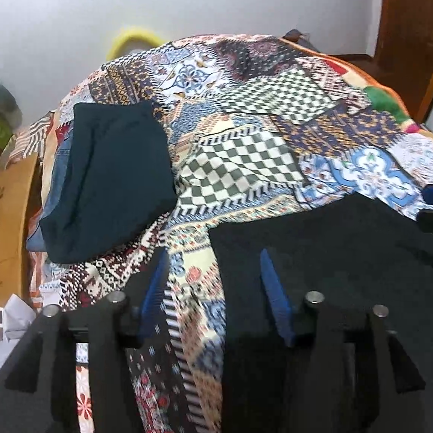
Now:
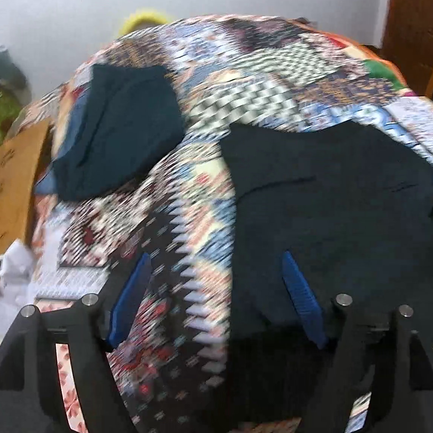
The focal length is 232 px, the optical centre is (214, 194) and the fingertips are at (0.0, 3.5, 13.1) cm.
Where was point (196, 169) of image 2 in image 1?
[187, 261]
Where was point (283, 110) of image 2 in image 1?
[280, 168]
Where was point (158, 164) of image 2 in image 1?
[148, 234]
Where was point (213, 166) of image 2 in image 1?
[204, 257]
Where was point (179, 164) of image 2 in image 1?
[169, 251]
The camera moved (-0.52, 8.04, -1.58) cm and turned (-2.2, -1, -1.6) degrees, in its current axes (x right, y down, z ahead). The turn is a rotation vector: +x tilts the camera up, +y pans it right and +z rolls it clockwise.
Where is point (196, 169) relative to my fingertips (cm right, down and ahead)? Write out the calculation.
Same point in image 1: (187, 261)
Lens distortion: small
With the camera's turn undone = (187, 261) rotated by (2.2, 1, 1.6) degrees = (190, 251)
Parallax in y = 251 - 169 = 82 px
Pixels from centre = 251 - 194 = 57 px
Depth = (focal length × move down - pixels from centre × move ahead) / parallax = (232 × 8.04 - 57 × (-1.58)) / 82 = (1865.28 - (-90.06)) / 82 = 1955.34 / 82 = 23.8 cm
Right of the camera = (x - centre x) × depth / focal length = (196 - 214) × 23.8 / 232 = -1.8 cm
Down from the camera = (y - centre y) × depth / focal length = (169 - 194) × 23.8 / 232 = -2.6 cm
From the fingertips = (right, down, depth) - fingertips = (-1.8, -2.6, 23.8) - (0.0, 3.5, 13.1) = (-1.8, -6.1, 10.7) cm
Would closing now pinch that exact spot? no
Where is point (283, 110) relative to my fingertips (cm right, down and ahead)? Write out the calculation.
Same point in image 1: (280, 168)
Lens distortion: too large to triangulate
Depth ≈ 32.1 cm
Right of the camera ≈ 10.3 cm
Down from the camera ≈ -12.6 cm
From the fingertips = (right, down, depth) - fingertips = (10.3, -12.6, 32.1) - (0.0, 3.5, 13.1) = (10.3, -16.1, 19.0) cm
Would closing now pinch that exact spot? no
